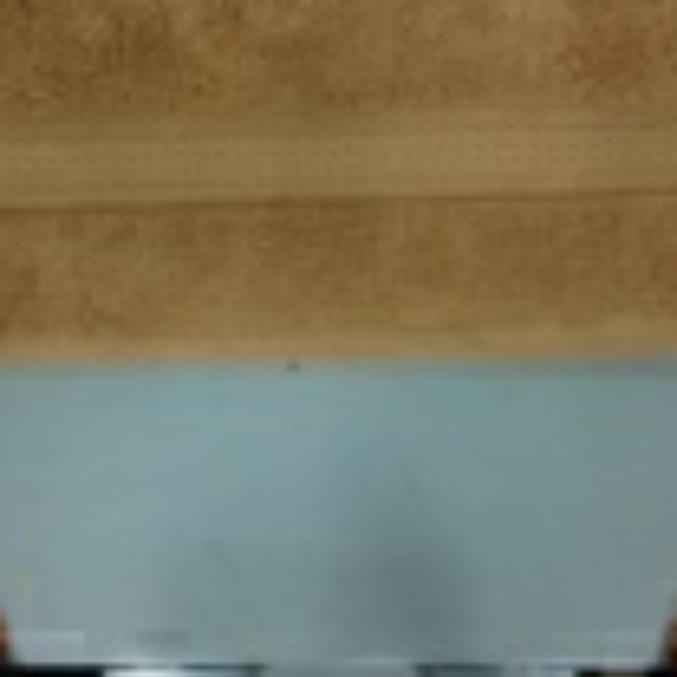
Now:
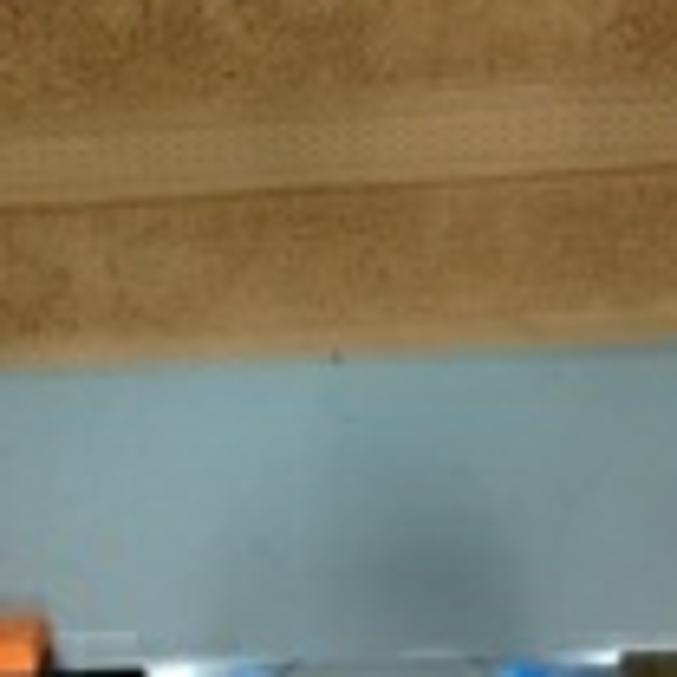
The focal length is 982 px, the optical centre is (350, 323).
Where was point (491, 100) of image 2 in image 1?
[446, 123]
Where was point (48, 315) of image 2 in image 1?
[15, 315]
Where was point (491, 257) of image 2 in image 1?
[444, 273]
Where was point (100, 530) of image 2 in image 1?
[60, 528]
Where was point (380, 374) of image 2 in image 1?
[337, 383]
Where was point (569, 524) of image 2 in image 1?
[517, 535]
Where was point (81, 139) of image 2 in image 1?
[52, 146]
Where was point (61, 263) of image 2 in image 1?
[29, 265]
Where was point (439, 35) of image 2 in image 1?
[397, 60]
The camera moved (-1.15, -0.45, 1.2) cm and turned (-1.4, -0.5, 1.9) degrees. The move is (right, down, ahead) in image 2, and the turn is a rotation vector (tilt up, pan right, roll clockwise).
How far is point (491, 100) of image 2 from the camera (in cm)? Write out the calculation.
Match in image 1: (446, 123)
Lens distortion: small
Without the rotation = (446, 123) rotated by (1.4, 0.5, -1.9) degrees = (448, 94)
Disparity in x = 448 - 491 = -43 px
Pixels from centre = 448 - 350 = 98 px
Depth = (focal length * move right - pixels from centre * move ahead) / disparity = (982 * (-1.15) - 98 * 1.2) / (-43) = (-1129.3 - 117.6) / (-43) = -1246.9 / (-43) = 29.0 cm
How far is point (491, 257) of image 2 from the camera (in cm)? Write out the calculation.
Match in image 1: (444, 273)
Lens distortion: small
Without the rotation = (444, 273) rotated by (1.4, 0.5, -1.9) degrees = (451, 246)
Disparity in x = 451 - 491 = -40 px
Pixels from centre = 451 - 350 = 101 px
Depth = (focal length * move right - pixels from centre * move ahead) / disparity = (982 * (-1.15) - 101 * 1.2) / (-40) = (-1129.3 - 121.2) / (-40) = -1250.5 / (-40) = 31.3 cm
